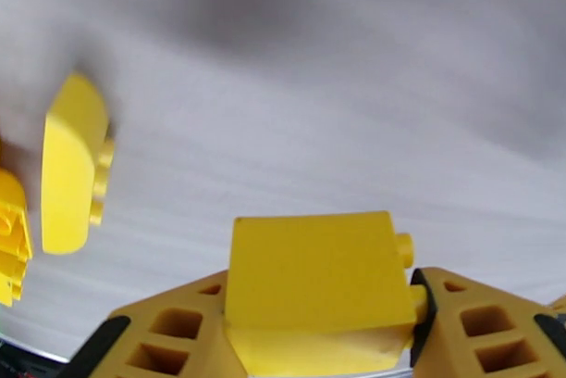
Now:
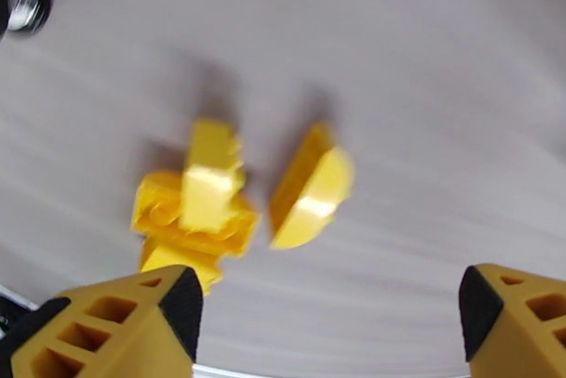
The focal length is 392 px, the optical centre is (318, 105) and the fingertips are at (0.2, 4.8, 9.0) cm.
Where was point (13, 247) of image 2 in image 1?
out of view
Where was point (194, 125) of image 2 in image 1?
out of view
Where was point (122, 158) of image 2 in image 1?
out of view
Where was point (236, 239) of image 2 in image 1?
[17, 235]
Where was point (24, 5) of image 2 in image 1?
out of view
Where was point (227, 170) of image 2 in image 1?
out of view
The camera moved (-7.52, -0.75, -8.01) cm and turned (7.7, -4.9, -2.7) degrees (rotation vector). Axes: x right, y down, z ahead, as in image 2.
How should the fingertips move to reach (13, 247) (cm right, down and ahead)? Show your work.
In image 1: out of view, so can't triangulate
Depth ≈ 19.2 cm
Right of the camera ≈ -21.9 cm
Down from the camera ≈ 10.2 cm
From the fingertips = (right, down, depth) - fingertips = (-21.9, 10.2, 19.2) - (0.2, 4.8, 9.0) = (-22.1, 5.4, 10.2) cm
Between the fingers? no
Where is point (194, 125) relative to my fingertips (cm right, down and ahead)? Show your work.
In image 1: out of view, so can't triangulate
Depth ≈ 18.4 cm
Right of the camera ≈ -6.1 cm
Down from the camera ≈ 1.0 cm
From the fingertips = (right, down, depth) - fingertips = (-6.1, 1.0, 18.4) - (0.2, 4.8, 9.0) = (-6.3, -3.8, 9.4) cm
Between the fingers? no
